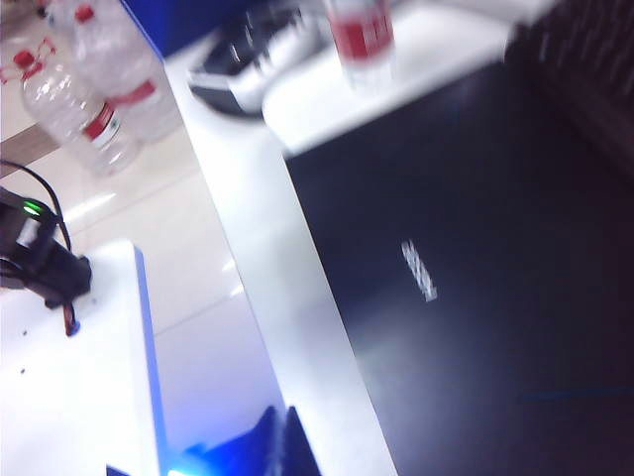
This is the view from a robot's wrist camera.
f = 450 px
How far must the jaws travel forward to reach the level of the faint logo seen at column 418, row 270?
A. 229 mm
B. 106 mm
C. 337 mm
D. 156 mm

A

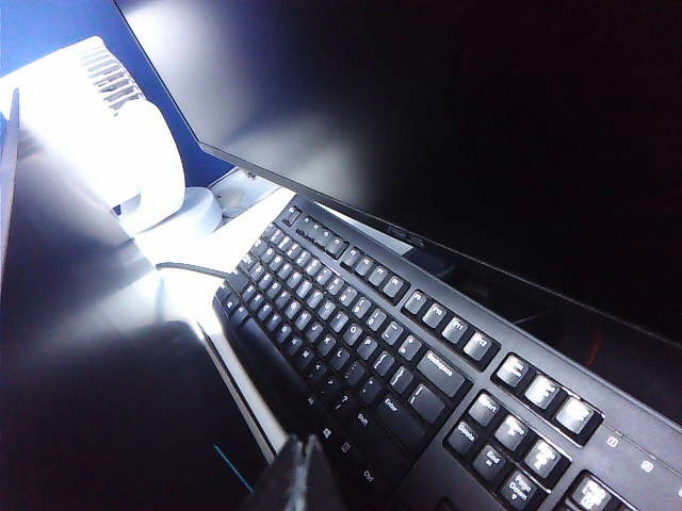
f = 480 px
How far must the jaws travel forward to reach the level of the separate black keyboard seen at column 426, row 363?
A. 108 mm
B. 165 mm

B

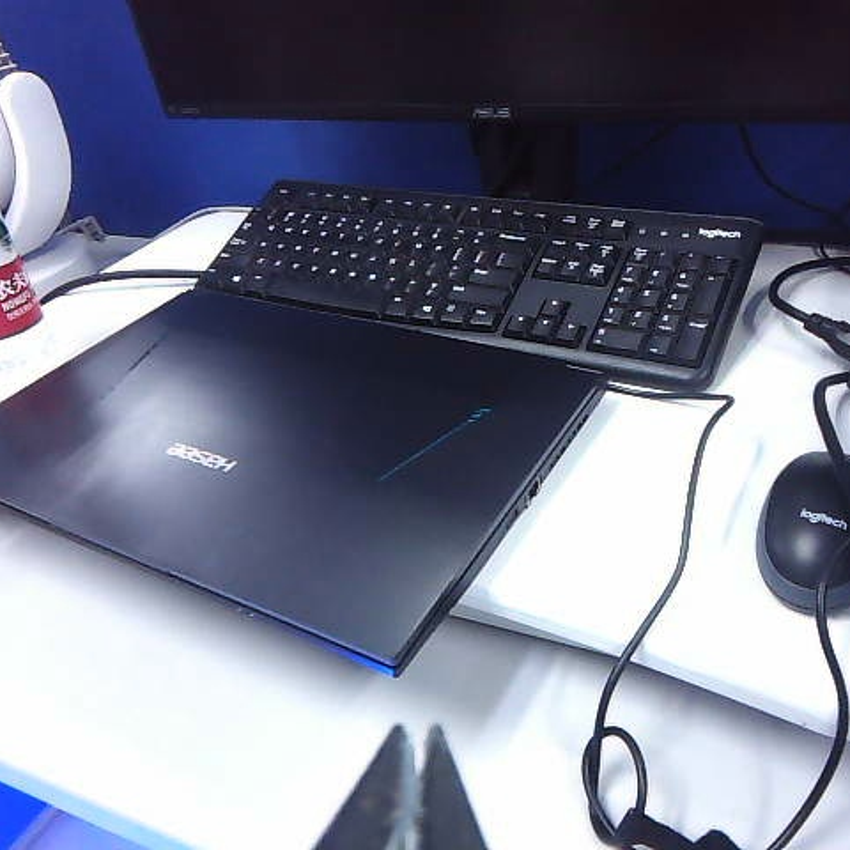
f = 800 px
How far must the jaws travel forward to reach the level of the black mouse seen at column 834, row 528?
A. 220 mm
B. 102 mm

A

